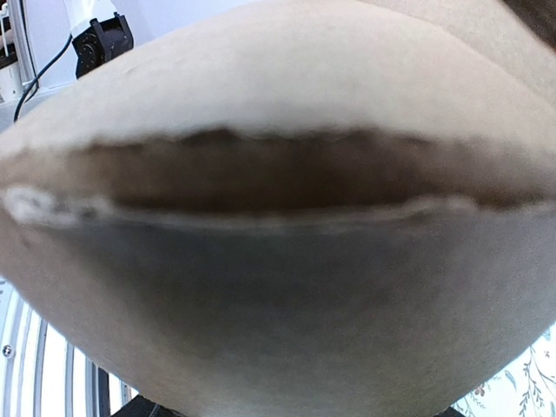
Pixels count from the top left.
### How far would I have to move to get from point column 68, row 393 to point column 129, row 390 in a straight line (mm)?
around 48 millimeters

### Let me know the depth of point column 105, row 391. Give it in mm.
around 151 millimeters

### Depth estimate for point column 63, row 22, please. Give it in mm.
around 419 millimeters

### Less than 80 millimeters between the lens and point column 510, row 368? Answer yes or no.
no

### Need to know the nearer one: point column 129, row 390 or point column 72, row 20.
point column 129, row 390

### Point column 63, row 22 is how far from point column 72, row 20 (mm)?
around 224 millimeters

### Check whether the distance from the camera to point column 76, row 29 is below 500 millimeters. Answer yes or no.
yes

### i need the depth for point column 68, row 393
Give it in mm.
around 142 millimeters

